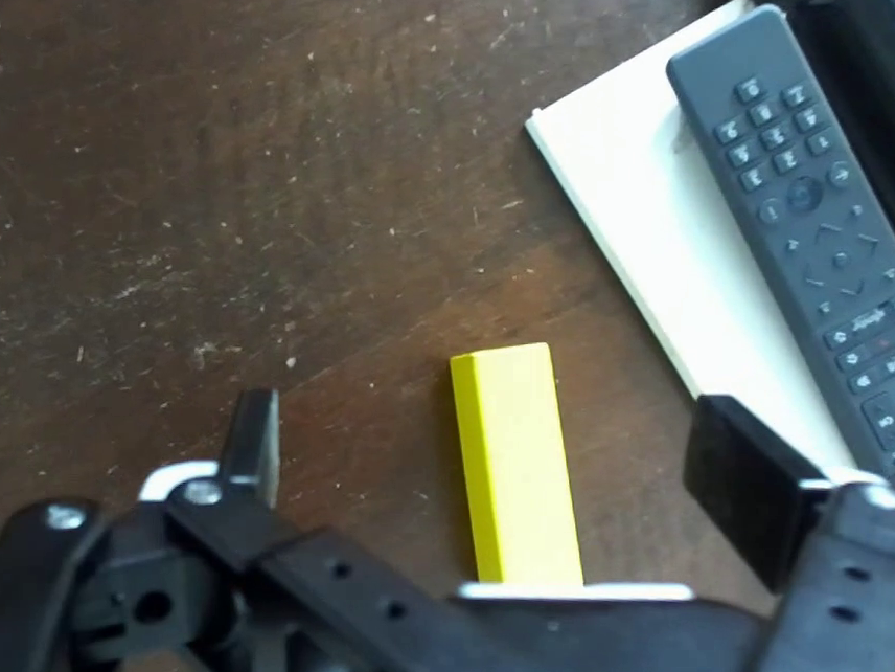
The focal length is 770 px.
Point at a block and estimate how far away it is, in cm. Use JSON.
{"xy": [523, 417], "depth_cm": 25.2}
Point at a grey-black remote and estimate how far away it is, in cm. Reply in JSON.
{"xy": [831, 239], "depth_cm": 27.3}
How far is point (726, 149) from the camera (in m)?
0.27
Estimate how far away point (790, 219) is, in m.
0.27
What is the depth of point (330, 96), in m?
0.28
